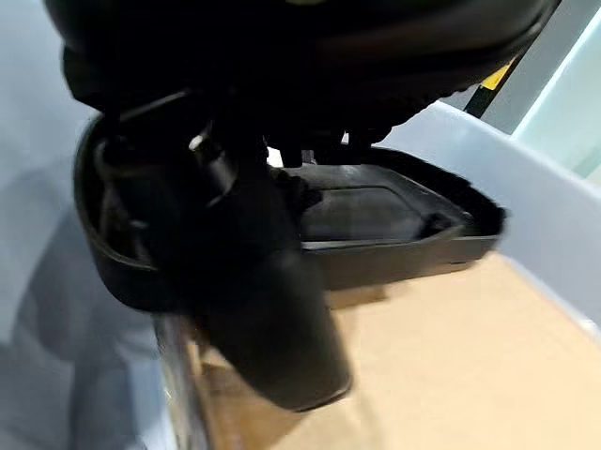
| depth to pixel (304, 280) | 8 centimeters |
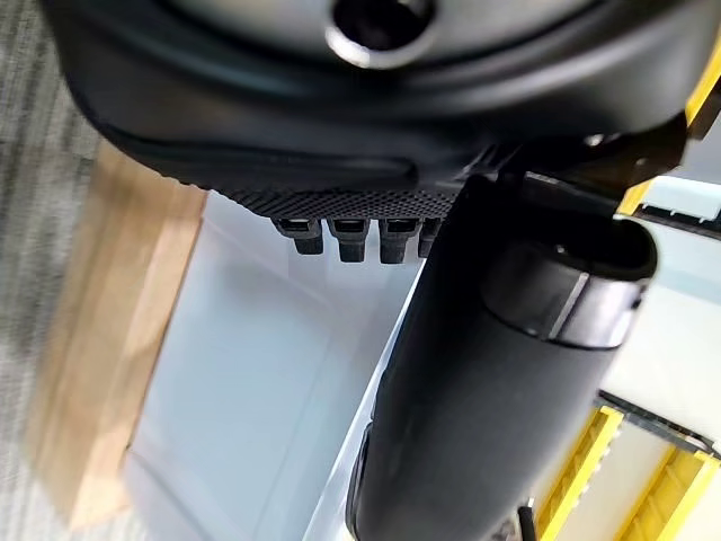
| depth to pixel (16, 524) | 53 centimeters |
